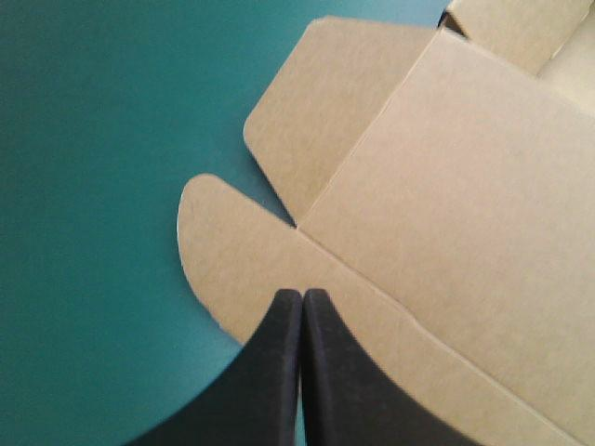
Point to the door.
Not in the image
